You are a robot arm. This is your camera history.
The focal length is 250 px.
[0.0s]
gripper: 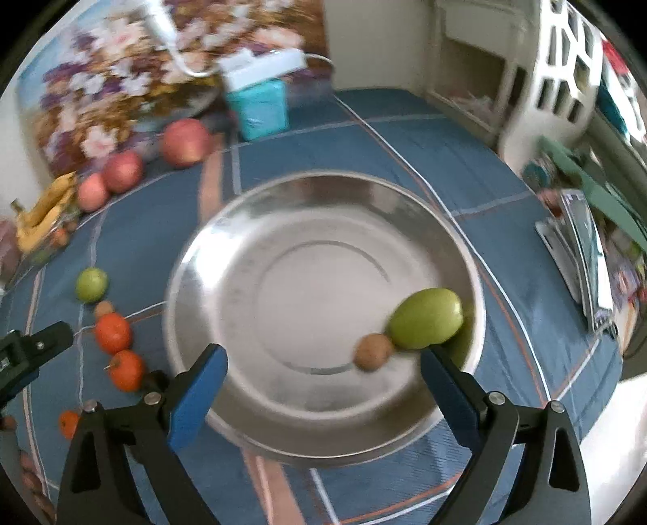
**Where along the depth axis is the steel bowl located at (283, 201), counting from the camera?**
That's 22.0cm.

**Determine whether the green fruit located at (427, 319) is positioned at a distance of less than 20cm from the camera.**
yes

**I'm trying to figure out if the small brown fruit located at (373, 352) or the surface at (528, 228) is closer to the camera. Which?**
Should be the small brown fruit located at (373, 352).

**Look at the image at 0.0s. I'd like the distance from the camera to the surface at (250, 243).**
It's 21.6cm away.

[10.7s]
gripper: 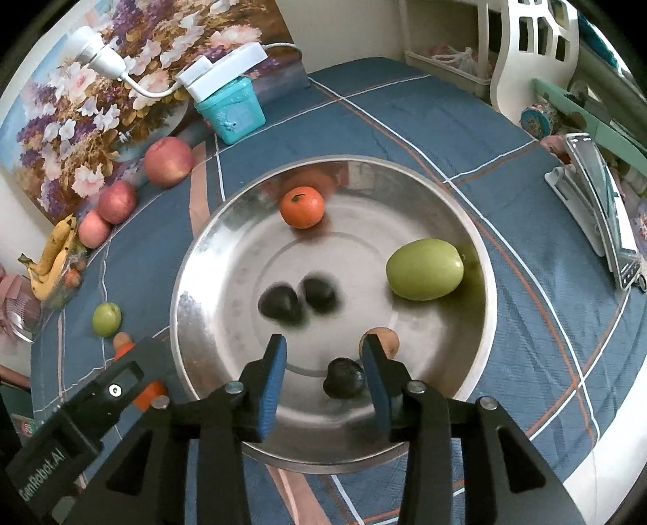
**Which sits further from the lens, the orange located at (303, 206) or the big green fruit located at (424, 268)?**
I'd go with the orange.

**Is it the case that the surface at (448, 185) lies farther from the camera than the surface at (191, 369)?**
yes

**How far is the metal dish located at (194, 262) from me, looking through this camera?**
Close to 18.9cm.

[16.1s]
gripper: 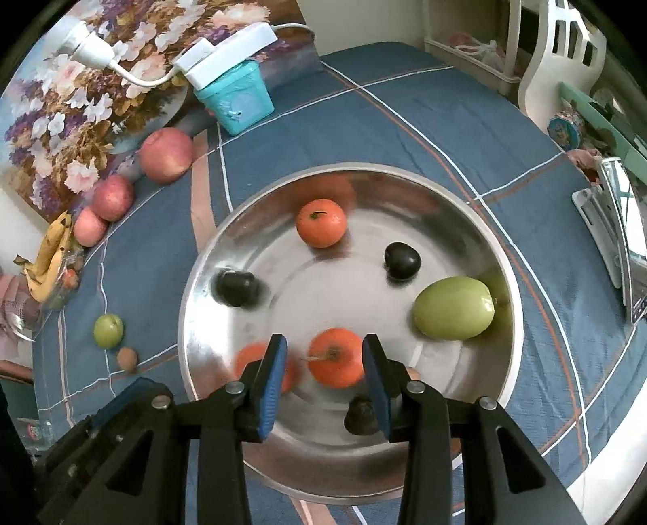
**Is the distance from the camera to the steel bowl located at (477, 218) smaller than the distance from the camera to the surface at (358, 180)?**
yes

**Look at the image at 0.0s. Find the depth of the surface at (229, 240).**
Looks like 20.7cm.

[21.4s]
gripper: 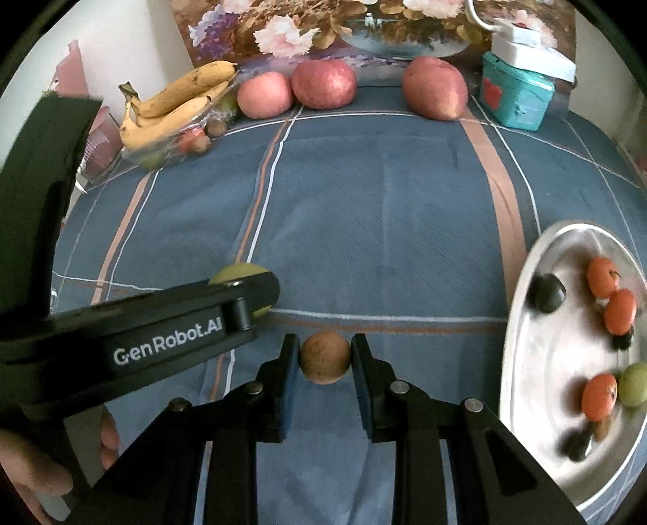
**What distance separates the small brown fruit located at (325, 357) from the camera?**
About 10.6cm.

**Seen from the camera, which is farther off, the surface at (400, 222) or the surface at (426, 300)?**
The surface at (400, 222) is the farther one.

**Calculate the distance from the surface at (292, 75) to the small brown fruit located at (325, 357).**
Roughly 30.1cm in a straight line.

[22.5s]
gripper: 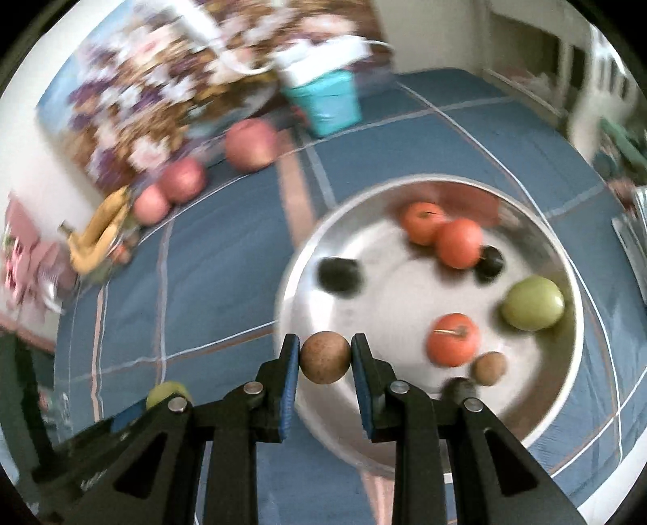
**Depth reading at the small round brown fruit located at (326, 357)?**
I'd estimate 10.4cm.

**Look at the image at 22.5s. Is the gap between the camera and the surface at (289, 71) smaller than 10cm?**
no

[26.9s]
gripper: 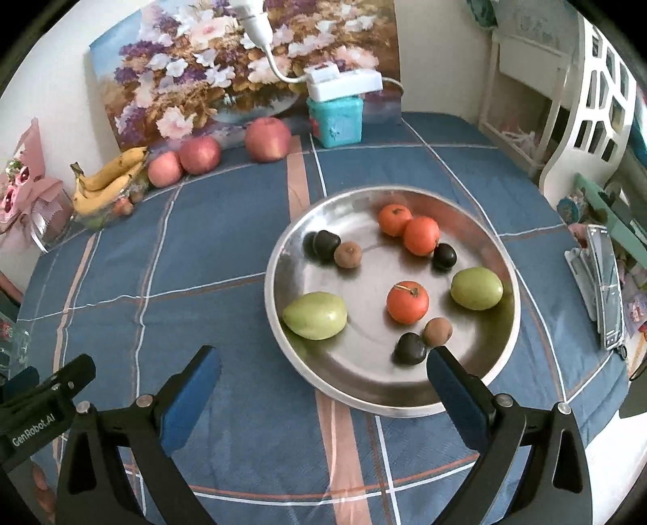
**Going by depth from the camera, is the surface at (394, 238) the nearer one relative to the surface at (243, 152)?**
yes

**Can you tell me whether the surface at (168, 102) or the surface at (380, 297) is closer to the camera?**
I'd say the surface at (380, 297).

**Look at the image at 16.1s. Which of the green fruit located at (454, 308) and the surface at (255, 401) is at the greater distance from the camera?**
The green fruit located at (454, 308) sits farther back.

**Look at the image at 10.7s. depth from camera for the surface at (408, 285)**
Maybe 14.4cm.

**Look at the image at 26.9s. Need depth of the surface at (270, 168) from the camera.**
The surface at (270, 168) sits about 34.4cm away.

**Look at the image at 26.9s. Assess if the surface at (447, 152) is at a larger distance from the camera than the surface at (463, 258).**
yes

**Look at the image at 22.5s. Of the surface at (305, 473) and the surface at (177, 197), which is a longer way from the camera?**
The surface at (177, 197) is deeper.

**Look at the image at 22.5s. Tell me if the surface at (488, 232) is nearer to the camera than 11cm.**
no

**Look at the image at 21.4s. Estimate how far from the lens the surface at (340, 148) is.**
That's 20.8cm.

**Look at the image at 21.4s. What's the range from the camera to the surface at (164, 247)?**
Estimated at 21.0cm.

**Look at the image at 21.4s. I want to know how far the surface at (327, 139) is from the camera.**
Maybe 21.7cm.

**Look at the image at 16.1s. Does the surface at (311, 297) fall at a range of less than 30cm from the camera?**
yes

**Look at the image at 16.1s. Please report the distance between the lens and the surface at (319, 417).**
The surface at (319, 417) sits about 14.9cm away.

